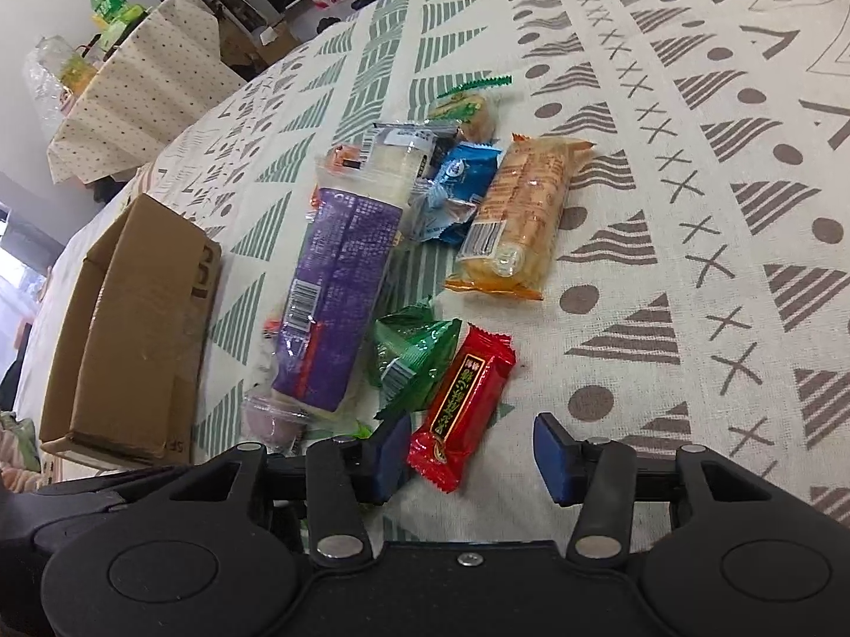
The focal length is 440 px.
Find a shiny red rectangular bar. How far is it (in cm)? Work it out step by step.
Position in the image: (467, 404)
Opposite edges: (427, 480), (495, 333)
Size in pixels = √((495 - 427)² + (480 - 333)²) = 162 px
Physical size ≈ 6.7 cm
Distance from the camera = focal length × physical size / size in pixels = 440 × 6.7 / 162 = 18.2 cm
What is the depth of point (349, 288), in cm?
19.6
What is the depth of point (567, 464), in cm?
9.4
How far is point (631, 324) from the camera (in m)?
0.171
